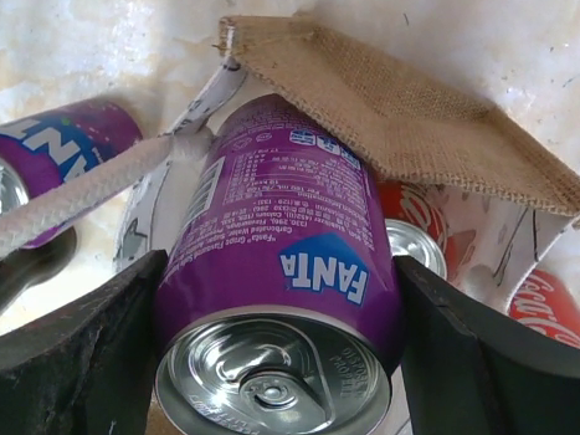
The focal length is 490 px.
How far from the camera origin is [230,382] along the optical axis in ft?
0.37

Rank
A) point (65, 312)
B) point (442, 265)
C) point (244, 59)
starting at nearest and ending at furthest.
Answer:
point (65, 312) → point (244, 59) → point (442, 265)

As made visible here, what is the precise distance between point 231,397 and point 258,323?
0.082ft

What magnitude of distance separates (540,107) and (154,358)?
262mm

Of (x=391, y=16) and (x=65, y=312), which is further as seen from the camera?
(x=391, y=16)

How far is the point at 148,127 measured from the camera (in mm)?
329

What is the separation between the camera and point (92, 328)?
0.290ft

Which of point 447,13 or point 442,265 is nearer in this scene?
point 442,265

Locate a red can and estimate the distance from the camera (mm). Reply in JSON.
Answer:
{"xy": [415, 228], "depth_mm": 202}

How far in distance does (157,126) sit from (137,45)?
0.175 ft

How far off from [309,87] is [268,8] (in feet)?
0.45

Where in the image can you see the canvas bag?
(421, 132)

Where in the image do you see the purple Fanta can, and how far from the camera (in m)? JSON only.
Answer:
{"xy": [278, 250], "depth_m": 0.105}

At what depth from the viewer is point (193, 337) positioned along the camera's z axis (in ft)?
0.34

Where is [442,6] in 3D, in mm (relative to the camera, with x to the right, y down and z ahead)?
(87, -120, 269)

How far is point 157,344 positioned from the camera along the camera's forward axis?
0.370 feet

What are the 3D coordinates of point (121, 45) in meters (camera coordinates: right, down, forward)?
(-0.110, -0.112, 0.310)

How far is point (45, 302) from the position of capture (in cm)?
40.5

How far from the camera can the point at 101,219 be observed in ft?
1.20

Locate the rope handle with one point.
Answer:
(36,231)

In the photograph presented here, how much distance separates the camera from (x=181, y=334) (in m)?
0.10
